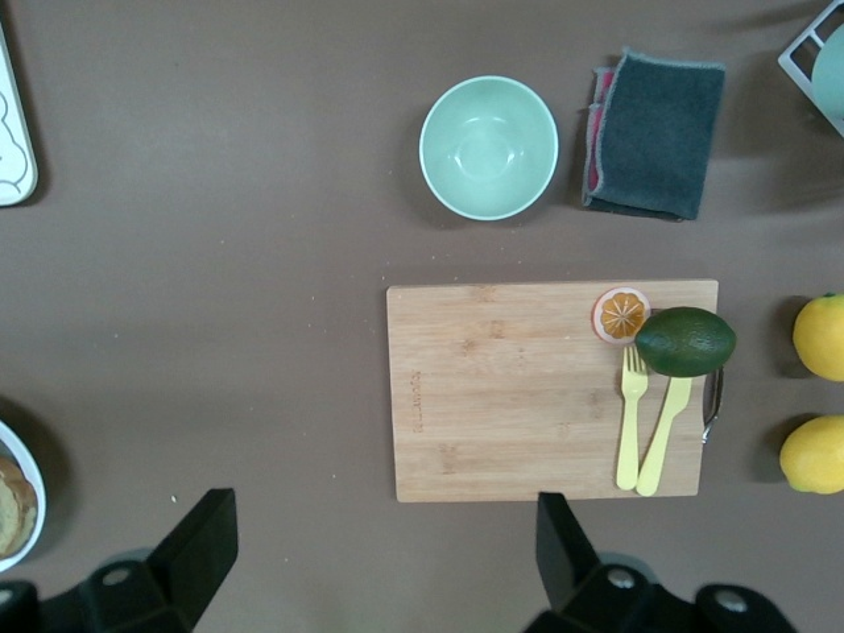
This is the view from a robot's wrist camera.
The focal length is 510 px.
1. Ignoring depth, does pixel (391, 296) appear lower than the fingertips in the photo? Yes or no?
no
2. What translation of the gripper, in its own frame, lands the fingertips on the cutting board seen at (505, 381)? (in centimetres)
9.7 cm right, 4.8 cm down and 36.1 cm forward
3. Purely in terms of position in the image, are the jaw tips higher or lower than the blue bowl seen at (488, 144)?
lower
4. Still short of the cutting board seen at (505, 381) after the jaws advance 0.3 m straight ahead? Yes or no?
yes
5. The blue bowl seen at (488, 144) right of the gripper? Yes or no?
yes
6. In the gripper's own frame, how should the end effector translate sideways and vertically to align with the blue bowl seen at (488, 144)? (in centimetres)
7.4 cm right and 18.6 cm up
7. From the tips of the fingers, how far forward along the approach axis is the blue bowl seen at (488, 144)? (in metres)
0.340 m
